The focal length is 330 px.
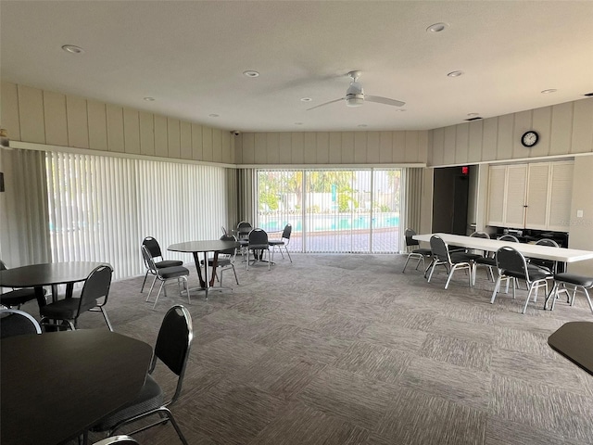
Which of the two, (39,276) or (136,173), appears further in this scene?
(136,173)

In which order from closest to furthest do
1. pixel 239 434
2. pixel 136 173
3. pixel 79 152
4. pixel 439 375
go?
pixel 239 434
pixel 439 375
pixel 79 152
pixel 136 173

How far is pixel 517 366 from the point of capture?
3.10 metres

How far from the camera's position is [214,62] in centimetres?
388

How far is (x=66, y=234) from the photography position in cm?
526

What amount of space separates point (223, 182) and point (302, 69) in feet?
16.2

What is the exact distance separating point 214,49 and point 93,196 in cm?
358

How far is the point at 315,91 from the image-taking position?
505cm

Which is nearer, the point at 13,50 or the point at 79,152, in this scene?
the point at 13,50

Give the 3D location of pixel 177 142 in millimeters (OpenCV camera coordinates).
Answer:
(-2560, -1723, 7180)

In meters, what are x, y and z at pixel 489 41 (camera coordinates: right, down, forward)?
(1.94, -1.82, 3.35)

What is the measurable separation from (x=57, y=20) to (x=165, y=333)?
2.87 metres

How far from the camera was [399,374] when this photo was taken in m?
2.97

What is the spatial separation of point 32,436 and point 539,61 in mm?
5328

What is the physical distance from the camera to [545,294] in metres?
5.15

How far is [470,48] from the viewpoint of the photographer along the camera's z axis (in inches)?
139

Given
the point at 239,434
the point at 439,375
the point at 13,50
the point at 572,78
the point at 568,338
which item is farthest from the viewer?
the point at 572,78

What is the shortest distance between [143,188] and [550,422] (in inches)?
263

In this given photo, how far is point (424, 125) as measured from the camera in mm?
7754

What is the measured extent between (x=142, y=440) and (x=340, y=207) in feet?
23.6

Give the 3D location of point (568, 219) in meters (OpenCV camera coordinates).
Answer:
(4.81, -0.06, 5.91)

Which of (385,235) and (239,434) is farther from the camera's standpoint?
(385,235)

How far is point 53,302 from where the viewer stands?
11.4 ft
